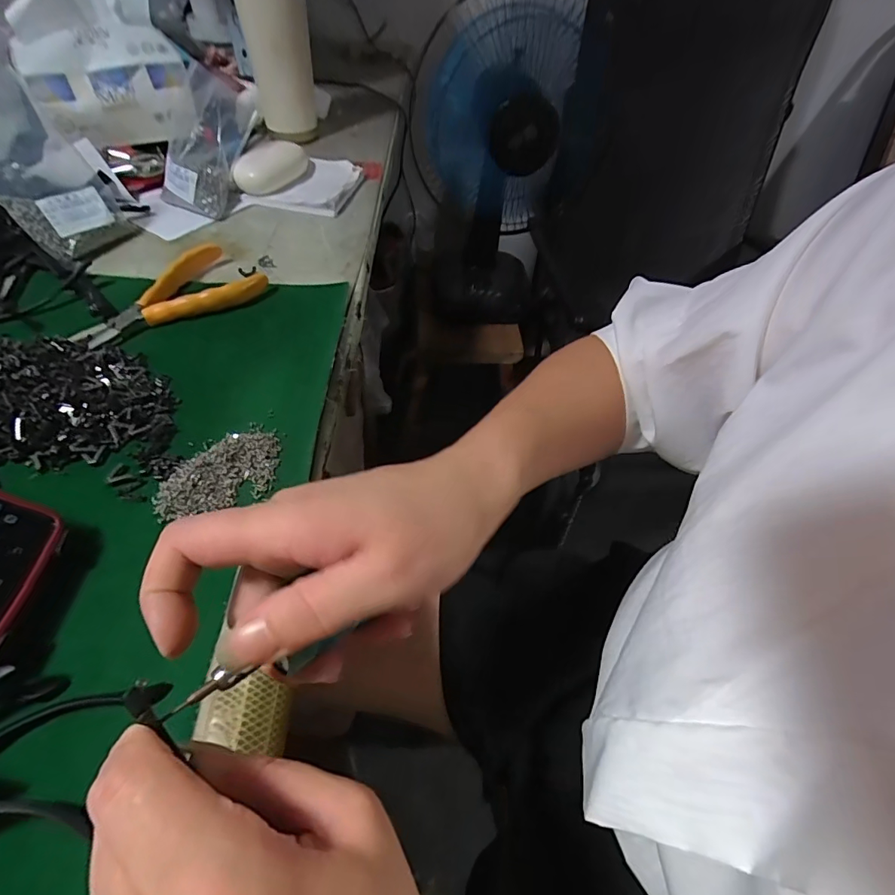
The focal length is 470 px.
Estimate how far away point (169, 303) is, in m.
0.370
